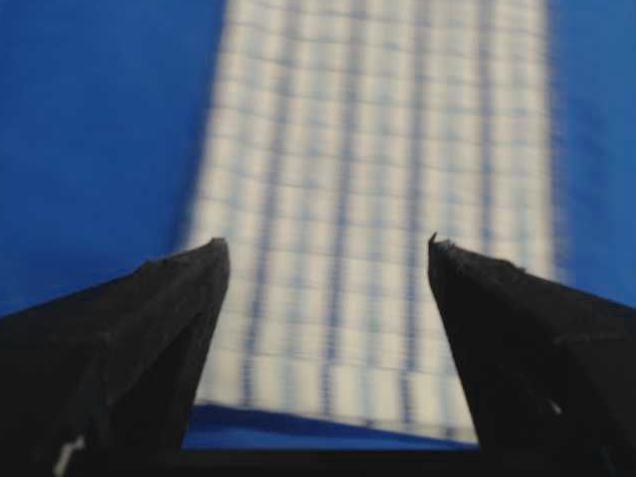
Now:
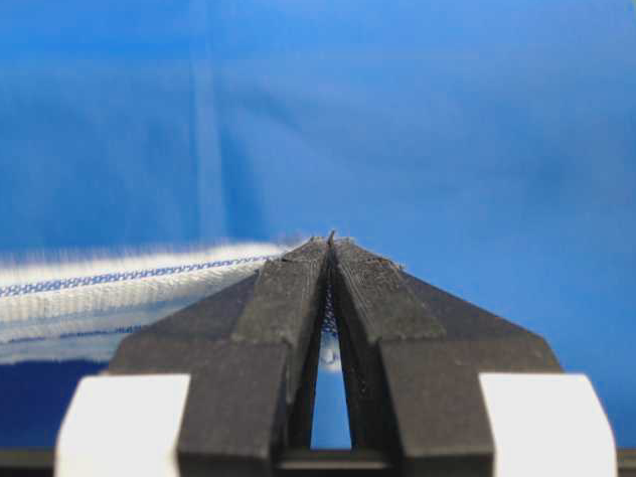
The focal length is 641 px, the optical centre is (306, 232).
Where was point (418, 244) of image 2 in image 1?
out of view
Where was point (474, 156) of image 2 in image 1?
out of view
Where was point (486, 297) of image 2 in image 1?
out of view
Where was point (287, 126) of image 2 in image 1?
out of view
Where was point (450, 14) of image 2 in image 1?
out of view
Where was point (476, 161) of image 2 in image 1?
out of view
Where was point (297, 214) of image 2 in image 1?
out of view
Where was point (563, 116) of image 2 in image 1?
out of view
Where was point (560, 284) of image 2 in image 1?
out of view
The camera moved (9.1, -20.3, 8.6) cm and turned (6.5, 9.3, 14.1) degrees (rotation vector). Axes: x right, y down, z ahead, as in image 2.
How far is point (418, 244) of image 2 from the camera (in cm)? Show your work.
Match in image 1: out of view, so can't triangulate
Estimated depth ≈ 28.7 cm
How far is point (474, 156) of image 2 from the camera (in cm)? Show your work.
Match in image 1: out of view, so can't triangulate
Estimated depth ≈ 31.1 cm
